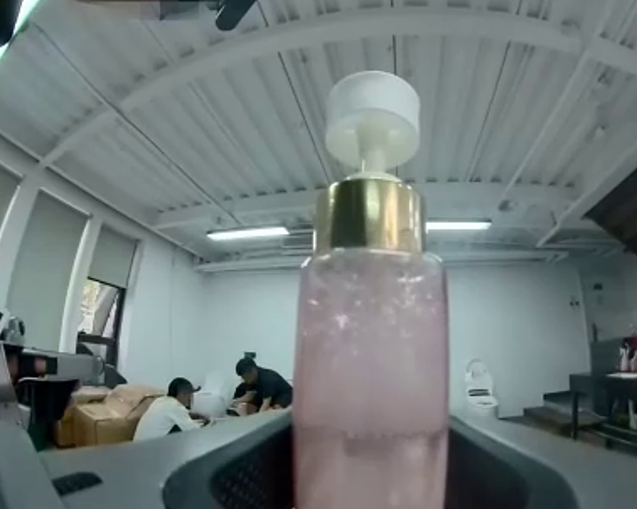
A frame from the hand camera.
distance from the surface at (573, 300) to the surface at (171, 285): 6.72 m
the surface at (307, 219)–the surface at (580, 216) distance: 3.54 m
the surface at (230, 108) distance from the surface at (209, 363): 4.02 m
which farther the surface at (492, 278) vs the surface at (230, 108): the surface at (492, 278)
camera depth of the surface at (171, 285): 4.07 m
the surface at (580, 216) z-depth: 2.11 m
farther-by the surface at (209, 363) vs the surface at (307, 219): 0.70 m
